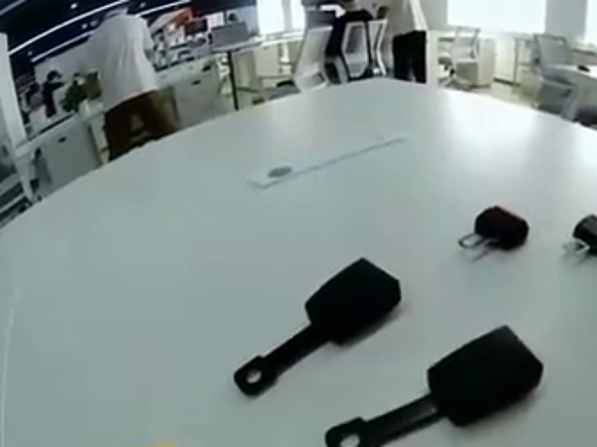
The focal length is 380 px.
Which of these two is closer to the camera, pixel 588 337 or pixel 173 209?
pixel 588 337

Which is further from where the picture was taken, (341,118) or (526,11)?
(526,11)

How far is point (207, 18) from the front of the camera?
4265 mm

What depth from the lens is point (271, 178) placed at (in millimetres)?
599

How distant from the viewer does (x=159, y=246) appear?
48.9cm

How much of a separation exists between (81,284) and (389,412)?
0.436 meters

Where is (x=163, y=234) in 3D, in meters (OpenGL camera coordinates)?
(-0.195, -0.010, -0.516)

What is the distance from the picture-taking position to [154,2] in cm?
396.9

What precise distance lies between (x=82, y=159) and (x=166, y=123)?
2.593 feet

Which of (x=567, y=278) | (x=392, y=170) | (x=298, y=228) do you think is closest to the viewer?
(x=567, y=278)

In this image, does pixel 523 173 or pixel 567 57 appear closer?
pixel 523 173

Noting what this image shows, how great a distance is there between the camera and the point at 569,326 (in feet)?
0.835

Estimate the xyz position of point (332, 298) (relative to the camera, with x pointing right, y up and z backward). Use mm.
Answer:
(27, -61, -305)

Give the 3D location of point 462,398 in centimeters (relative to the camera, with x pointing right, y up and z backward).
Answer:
(10.3, -11.3, -20.7)

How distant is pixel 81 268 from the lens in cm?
49.3

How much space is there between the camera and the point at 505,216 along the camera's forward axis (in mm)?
361

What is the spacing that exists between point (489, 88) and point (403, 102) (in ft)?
11.860

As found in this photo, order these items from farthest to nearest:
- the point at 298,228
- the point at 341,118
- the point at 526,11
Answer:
the point at 526,11 > the point at 341,118 > the point at 298,228

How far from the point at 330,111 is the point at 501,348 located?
0.765 meters

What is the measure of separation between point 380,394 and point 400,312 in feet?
0.283

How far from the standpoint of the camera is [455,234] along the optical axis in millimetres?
396

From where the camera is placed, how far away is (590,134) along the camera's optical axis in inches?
25.20

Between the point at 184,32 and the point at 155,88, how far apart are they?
213.6 centimetres
